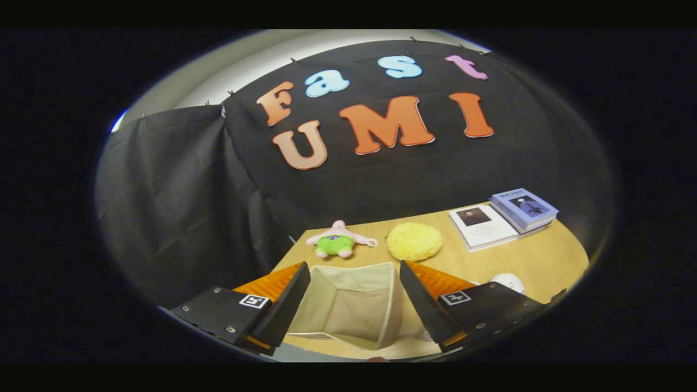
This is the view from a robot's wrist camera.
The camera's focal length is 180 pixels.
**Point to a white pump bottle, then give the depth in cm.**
Can't see any white pump bottle.

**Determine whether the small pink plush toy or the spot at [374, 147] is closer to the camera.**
The small pink plush toy.

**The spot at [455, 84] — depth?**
49.2 centimetres.

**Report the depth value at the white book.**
47.9 centimetres.

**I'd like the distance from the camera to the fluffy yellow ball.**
44.3 centimetres.

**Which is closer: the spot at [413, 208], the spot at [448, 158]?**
The spot at [448, 158].

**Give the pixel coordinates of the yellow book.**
Not in the image.

